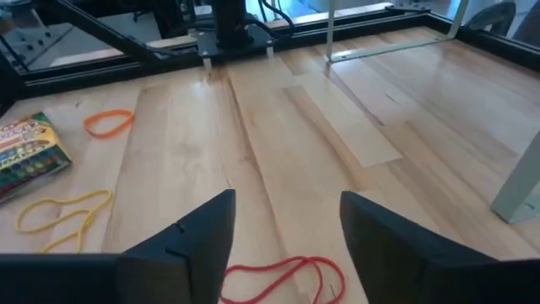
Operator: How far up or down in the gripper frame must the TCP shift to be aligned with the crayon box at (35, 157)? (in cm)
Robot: Go 4.4 centimetres down.
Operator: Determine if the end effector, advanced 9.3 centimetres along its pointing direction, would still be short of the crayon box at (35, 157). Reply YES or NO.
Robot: YES
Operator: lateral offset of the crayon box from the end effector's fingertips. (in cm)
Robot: About 24.6 centimetres left.
